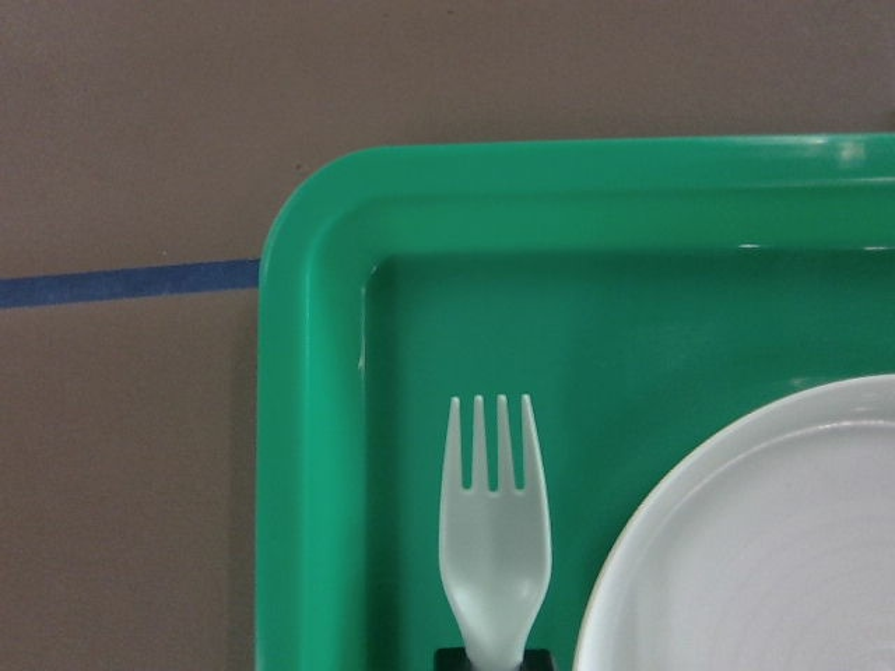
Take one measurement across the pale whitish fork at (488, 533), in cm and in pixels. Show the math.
True size ≈ 2.7 cm
Edge pixels: (439, 533), (550, 533)
Size in pixels = 550 − 439 = 111 px
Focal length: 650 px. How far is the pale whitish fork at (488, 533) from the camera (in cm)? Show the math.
Depth = focal length × true size ÷ size in pixels = 650 × 2.7 ÷ 111 = 15.8 cm
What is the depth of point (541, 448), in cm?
20.2
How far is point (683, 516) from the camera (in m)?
0.188
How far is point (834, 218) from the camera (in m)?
0.189
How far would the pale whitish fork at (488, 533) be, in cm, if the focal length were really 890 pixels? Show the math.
Depth = focal length × true size ÷ size in pixels = 890 × 2.7 ÷ 111 = 21.6 cm
